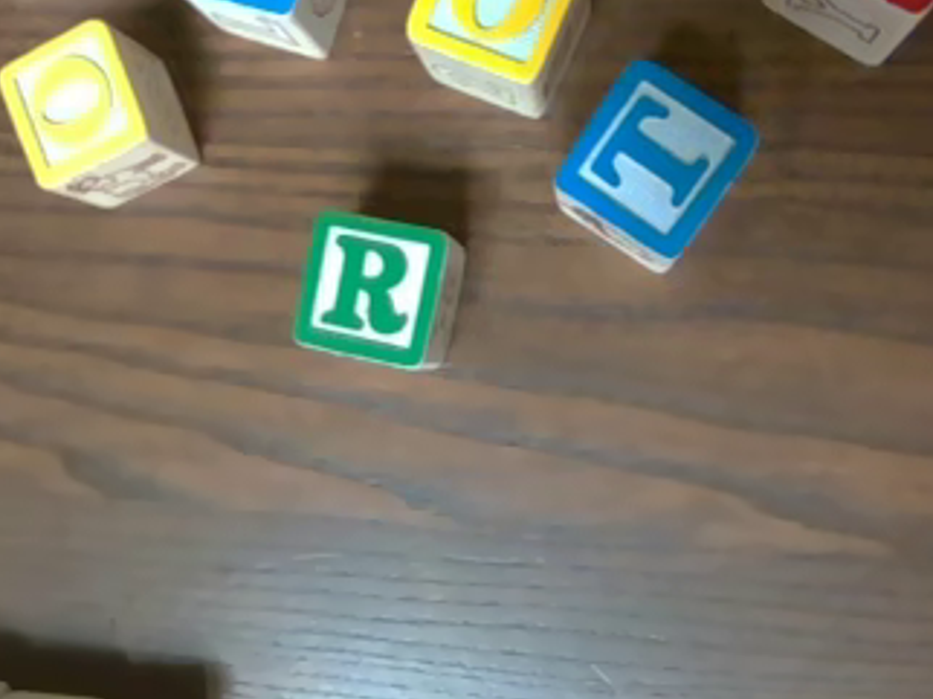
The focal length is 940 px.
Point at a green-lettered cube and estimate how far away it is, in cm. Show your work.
Pixel: (383, 282)
Endpoints: (368, 358), (394, 224)
Apparent size = sqrt((394 - 368)^2 + (358 - 224)^2) = 136 px
Physical size ≈ 2.9 cm
Distance = focal length * physical size / apparent size = 940 * 2.9 / 136 = 20.0 cm
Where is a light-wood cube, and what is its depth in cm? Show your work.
Pixel: (94, 102)
Endpoints: (25, 147), (172, 84)
Apparent size = sqrt((172 - 25)^2 + (147 - 84)^2) = 160 px
Physical size ≈ 3.8 cm
Distance = focal length * physical size / apparent size = 940 * 3.8 / 160 = 22.3 cm
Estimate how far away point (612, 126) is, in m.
0.188
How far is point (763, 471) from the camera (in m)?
0.219
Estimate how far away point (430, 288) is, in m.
0.200
